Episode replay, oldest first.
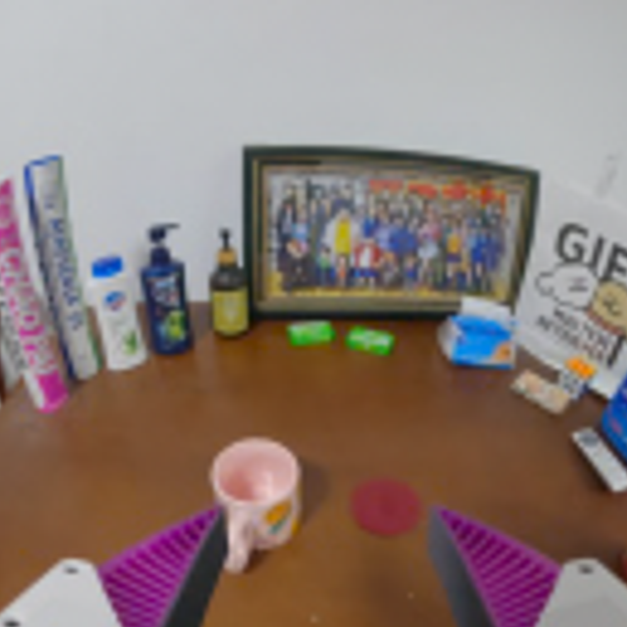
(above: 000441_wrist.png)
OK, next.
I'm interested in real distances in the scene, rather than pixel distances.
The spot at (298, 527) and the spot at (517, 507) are 29.8 centimetres apart.
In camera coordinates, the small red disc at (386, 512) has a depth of 49.0 centimetres.
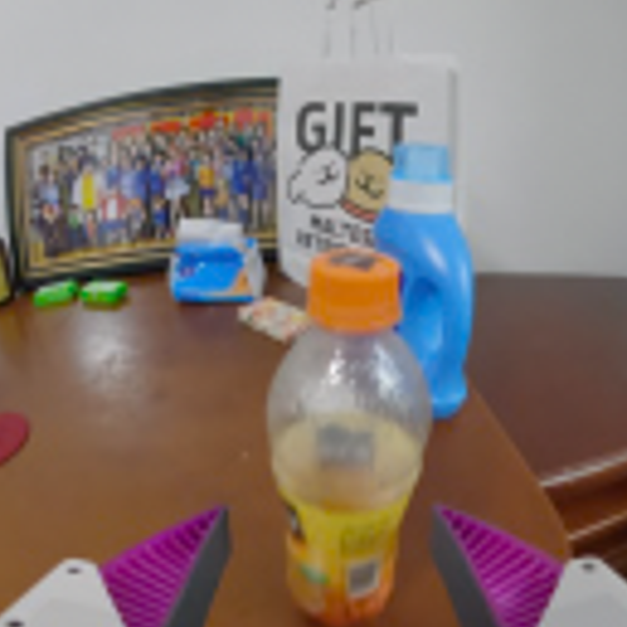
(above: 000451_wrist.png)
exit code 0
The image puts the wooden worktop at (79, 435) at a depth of 36.8 centimetres.
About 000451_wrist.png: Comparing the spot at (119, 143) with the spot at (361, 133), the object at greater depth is the spot at (119, 143).
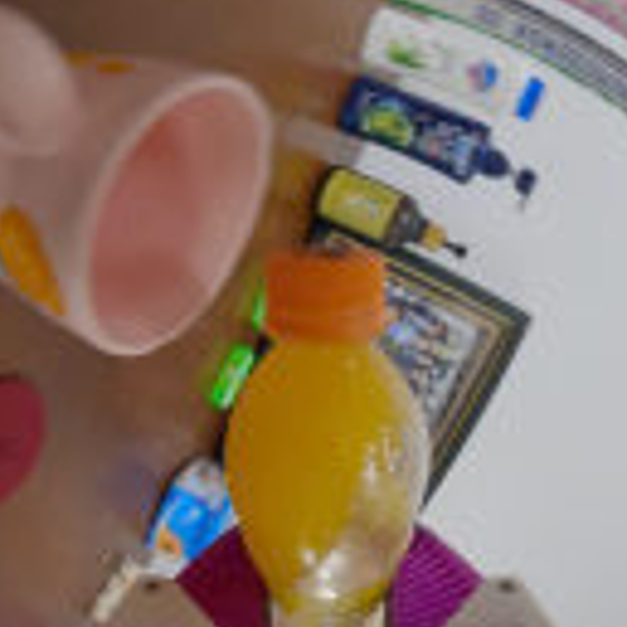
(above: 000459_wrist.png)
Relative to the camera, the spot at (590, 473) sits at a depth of 63.1 centimetres.
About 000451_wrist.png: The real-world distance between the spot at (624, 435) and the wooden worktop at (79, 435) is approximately 65.2 centimetres.
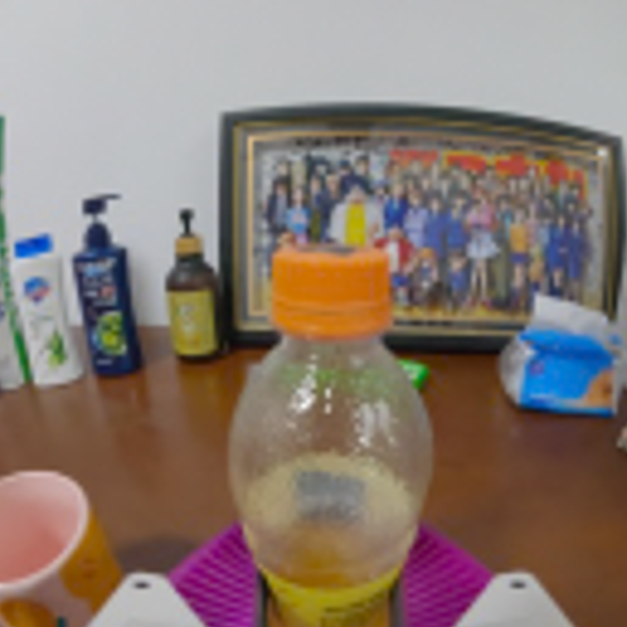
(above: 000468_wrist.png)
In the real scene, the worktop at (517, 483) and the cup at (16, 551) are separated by 39.1 centimetres, point to point.
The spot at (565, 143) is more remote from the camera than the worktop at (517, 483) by 21.2 centimetres.
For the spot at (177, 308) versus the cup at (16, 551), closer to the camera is the cup at (16, 551).
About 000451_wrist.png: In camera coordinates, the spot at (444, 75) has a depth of 40.2 centimetres.
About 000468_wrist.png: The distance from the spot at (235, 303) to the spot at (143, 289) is 22.0 centimetres.
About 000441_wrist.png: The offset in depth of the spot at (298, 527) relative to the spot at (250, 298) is -39.4 centimetres.
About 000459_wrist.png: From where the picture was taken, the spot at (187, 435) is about 51.4 centimetres away.
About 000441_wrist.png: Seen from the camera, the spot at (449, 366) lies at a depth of 77.1 centimetres.
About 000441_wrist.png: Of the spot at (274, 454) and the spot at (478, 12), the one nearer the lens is the spot at (274, 454).
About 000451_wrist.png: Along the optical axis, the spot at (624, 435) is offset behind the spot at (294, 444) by 28.0 centimetres.
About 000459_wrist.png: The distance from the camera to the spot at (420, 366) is 63.2 centimetres.
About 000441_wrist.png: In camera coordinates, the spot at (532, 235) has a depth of 86.5 centimetres.
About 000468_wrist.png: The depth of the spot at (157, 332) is 71.4 centimetres.
